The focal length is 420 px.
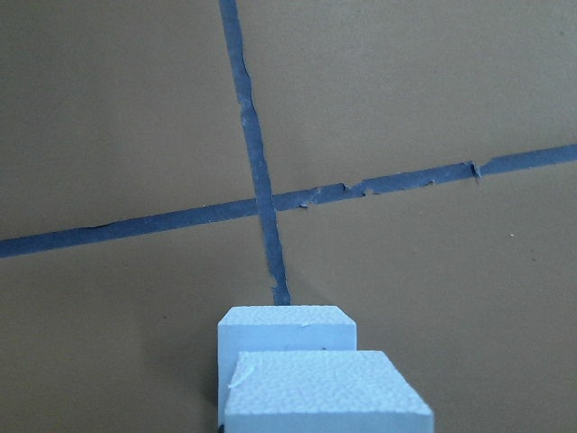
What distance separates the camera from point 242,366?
148 mm

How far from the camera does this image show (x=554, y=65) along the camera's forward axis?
0.256 metres

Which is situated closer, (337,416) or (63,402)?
(337,416)

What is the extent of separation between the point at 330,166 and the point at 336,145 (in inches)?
0.51

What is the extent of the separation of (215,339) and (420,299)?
0.119 metres

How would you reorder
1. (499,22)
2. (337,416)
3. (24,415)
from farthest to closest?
1. (499,22)
2. (24,415)
3. (337,416)

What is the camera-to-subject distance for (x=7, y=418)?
0.227 m

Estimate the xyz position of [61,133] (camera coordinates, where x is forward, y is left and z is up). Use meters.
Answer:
(0.242, 0.131, 0.050)

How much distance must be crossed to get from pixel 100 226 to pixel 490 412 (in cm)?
24.5

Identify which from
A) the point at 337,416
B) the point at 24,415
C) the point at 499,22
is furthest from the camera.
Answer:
the point at 499,22

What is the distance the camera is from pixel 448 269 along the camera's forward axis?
9.60 inches

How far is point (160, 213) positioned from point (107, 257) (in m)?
0.038

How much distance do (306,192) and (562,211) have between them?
0.500 feet

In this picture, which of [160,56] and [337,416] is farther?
[160,56]

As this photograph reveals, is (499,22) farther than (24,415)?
Yes

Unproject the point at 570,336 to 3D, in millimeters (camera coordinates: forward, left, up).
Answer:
(242, -163, -68)

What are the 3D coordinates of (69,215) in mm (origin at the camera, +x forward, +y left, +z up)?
(238, 124, 2)

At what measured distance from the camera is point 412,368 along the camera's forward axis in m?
0.238

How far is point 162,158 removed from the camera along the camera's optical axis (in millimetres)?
243

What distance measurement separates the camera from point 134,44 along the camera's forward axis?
0.812 feet

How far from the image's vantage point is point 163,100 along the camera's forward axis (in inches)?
9.67

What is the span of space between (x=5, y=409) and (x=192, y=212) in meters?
0.148

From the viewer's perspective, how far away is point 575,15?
0.259 meters
